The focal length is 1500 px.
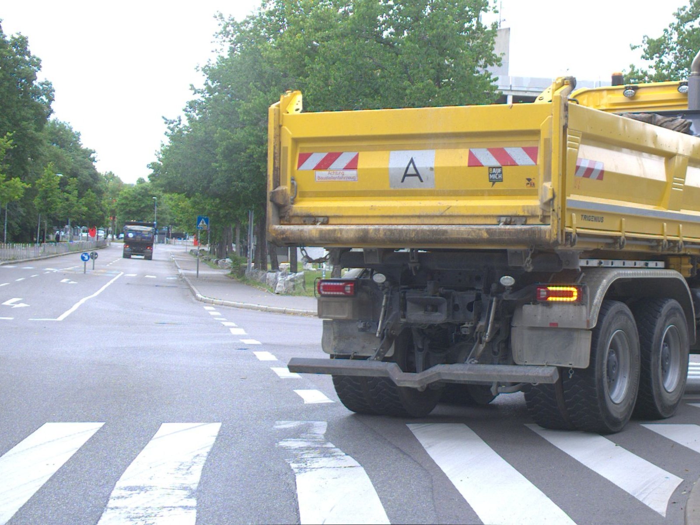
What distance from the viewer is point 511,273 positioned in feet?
38.0

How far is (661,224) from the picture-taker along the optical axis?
12486mm

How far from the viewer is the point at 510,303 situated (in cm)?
1165

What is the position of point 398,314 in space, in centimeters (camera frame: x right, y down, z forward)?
(39, 42, 1207)

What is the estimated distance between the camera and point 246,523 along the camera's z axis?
8.29 meters

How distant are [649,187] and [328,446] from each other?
3.43m

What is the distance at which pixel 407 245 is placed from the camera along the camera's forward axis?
1136 cm

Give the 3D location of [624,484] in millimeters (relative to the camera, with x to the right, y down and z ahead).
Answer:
(1762, 1415, 9613)

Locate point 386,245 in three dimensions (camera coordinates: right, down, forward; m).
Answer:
(0.28, -0.13, 11.43)

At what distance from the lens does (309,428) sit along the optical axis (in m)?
12.3

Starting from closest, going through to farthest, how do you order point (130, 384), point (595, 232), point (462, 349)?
point (595, 232)
point (462, 349)
point (130, 384)

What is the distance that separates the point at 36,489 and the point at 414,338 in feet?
14.4

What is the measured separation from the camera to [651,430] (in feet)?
41.6

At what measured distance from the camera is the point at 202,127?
61.4 m

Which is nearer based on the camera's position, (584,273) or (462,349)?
(584,273)

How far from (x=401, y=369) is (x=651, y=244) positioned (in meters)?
2.34

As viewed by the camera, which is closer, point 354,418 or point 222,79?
point 354,418

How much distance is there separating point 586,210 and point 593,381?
4.57 ft

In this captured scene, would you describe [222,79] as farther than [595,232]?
Yes

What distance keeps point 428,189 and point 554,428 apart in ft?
7.13

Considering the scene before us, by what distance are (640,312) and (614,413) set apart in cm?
174

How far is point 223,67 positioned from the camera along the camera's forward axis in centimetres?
5969

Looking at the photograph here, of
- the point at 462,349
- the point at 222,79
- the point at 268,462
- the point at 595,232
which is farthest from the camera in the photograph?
the point at 222,79
